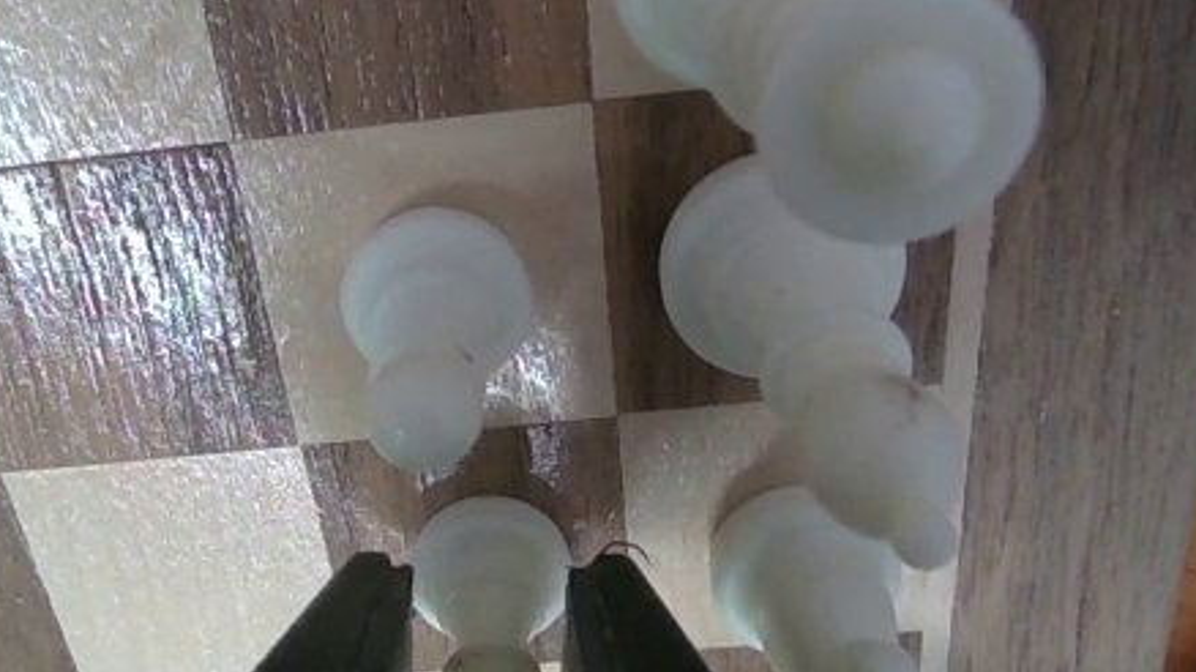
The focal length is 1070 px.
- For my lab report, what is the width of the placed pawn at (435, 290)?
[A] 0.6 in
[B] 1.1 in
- A
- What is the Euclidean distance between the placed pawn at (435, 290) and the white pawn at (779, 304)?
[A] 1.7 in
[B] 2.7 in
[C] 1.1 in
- C
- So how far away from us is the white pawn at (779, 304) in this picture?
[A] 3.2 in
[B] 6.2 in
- A
